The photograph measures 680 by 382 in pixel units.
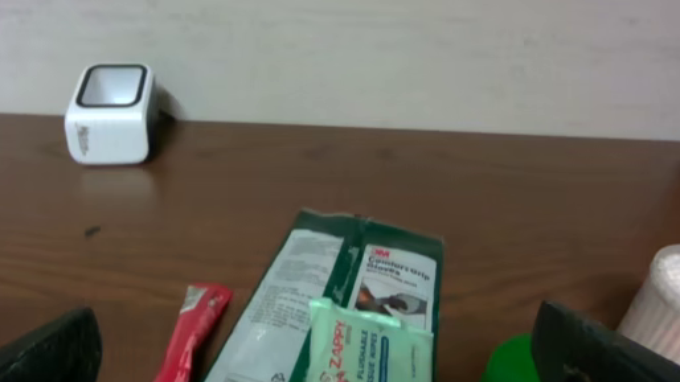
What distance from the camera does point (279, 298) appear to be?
30.7cm

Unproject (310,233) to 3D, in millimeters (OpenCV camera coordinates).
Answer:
(-27, 38, 384)

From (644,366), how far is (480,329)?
0.867 ft

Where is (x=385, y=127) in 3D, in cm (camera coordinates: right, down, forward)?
(6.3, -9.0, 61.4)

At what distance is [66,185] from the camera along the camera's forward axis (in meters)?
0.431

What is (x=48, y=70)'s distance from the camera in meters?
0.561

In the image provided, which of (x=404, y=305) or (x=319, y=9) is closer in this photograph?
(x=404, y=305)

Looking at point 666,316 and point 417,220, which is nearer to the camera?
point 666,316

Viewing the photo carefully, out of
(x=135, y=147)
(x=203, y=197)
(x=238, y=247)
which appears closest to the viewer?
(x=238, y=247)

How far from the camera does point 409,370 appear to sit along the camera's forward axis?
24.3cm

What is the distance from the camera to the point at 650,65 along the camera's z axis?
0.586 m

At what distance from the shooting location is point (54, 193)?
41.5 centimetres

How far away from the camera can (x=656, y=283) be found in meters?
0.259

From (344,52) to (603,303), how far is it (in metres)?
0.396

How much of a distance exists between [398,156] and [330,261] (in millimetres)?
235

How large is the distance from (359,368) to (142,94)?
1.287 ft

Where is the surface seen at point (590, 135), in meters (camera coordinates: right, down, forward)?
(0.357, -0.080, 0.637)

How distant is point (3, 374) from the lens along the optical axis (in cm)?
6.5

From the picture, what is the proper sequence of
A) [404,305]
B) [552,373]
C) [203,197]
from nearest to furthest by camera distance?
[552,373] < [404,305] < [203,197]

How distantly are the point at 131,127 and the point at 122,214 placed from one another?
11.2cm

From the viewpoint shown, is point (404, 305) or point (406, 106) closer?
point (404, 305)

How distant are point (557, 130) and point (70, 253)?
2.040ft

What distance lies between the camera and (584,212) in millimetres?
462
